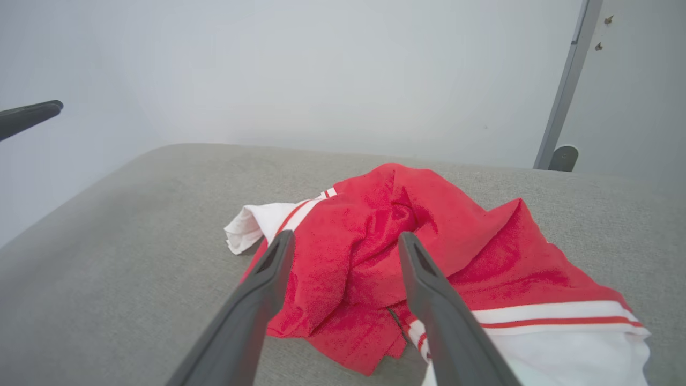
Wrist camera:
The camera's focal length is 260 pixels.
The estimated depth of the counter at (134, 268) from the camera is 30 cm.
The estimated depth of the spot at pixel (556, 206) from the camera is 27 cm.
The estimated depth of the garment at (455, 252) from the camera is 16 cm.
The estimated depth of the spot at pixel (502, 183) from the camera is 31 cm.
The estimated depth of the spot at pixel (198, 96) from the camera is 77 cm.
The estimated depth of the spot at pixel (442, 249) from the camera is 16 cm.
